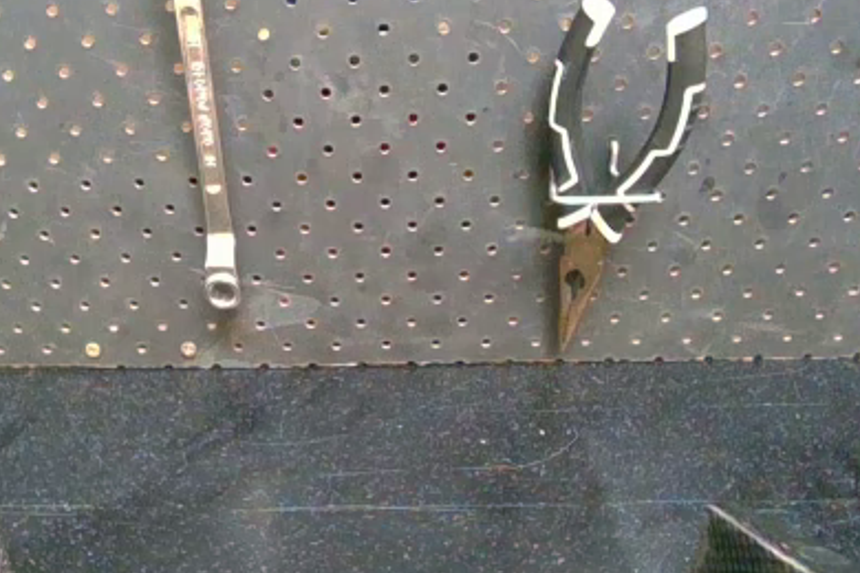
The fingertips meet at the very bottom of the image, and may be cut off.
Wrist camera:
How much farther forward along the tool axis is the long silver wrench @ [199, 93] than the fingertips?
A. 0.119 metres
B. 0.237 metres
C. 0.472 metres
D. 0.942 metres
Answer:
B. 0.237 metres
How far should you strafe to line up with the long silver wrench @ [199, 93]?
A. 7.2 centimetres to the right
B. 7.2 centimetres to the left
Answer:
B. 7.2 centimetres to the left
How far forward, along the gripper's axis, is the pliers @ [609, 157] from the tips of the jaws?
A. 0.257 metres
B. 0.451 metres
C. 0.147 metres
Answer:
A. 0.257 metres
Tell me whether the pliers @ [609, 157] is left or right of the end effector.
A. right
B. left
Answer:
A. right
